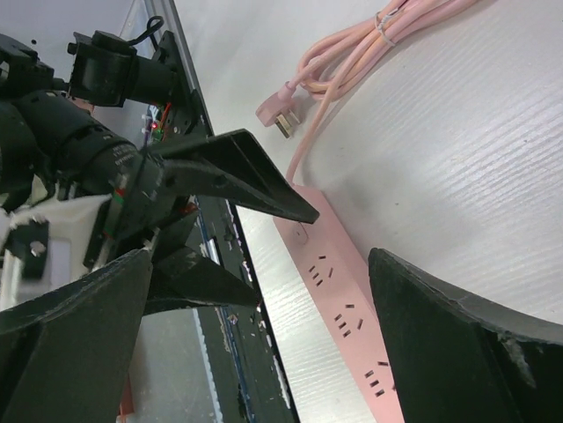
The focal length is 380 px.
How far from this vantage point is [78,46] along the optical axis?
0.444 meters

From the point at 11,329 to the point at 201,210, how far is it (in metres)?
0.414

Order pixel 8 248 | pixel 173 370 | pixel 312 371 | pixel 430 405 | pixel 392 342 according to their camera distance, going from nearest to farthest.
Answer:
pixel 430 405
pixel 392 342
pixel 8 248
pixel 312 371
pixel 173 370

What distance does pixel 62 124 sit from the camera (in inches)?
9.23

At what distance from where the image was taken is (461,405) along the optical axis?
82 mm

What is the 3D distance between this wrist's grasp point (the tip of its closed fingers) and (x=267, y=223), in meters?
0.235

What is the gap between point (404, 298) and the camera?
0.113 metres

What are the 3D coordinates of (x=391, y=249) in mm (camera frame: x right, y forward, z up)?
(79, 278, -28)

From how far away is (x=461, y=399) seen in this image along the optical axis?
0.082m

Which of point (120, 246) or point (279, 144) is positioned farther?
point (279, 144)

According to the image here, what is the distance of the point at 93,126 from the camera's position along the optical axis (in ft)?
0.807

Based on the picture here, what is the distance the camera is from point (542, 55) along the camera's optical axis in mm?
218

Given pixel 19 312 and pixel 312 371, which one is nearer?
pixel 19 312

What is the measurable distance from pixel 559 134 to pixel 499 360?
0.190 meters

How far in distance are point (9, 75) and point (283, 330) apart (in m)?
0.295

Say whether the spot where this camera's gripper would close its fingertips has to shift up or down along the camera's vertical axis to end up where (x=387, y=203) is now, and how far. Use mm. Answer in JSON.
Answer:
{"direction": "up", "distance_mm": 23}

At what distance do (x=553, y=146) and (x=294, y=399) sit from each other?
27.7 cm

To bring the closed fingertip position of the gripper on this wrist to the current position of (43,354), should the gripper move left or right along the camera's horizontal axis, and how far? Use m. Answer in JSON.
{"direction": "left", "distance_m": 0.039}

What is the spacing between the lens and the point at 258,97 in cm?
41.1

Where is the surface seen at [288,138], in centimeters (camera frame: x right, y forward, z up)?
(0.7, 36.8, 7.0)

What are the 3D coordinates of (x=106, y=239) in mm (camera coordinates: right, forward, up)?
(-102, 214, -16)

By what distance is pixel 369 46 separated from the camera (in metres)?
0.285

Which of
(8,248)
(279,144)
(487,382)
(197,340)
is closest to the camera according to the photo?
(487,382)

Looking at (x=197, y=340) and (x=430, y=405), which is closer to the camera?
(x=430, y=405)

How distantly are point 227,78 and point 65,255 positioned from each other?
1.118 ft

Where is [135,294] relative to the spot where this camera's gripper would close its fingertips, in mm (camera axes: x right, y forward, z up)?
(-41, -20, -12)

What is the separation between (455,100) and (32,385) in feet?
0.865
